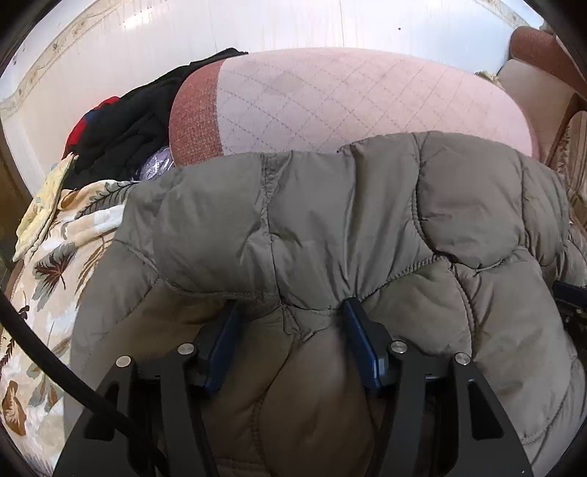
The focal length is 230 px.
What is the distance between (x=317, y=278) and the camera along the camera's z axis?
0.12 m

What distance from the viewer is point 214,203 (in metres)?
0.12

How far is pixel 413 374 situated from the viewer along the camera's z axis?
57mm

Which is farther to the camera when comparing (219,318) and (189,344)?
(219,318)

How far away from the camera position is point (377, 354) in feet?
0.23

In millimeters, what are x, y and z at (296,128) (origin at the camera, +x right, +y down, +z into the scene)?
(5, -142, 246)

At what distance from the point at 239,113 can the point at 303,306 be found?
9.61 inches

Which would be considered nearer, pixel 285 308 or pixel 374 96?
pixel 285 308

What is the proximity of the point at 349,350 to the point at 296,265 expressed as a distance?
51mm

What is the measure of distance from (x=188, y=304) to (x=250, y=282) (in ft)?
0.13

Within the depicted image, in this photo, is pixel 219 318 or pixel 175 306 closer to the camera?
pixel 219 318

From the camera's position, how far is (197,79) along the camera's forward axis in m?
0.26

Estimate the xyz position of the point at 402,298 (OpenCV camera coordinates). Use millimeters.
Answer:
(59, 28, 109)

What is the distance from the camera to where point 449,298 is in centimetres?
9.6

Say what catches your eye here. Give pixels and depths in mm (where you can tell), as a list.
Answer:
- leaf-print blanket (55,257)
- grey-green quilted puffer jacket (348,220)
- pink quilted cushion (348,99): 234 mm

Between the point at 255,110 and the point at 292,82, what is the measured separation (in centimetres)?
6.1

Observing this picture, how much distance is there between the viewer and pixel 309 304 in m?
0.12

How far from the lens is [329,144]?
250mm
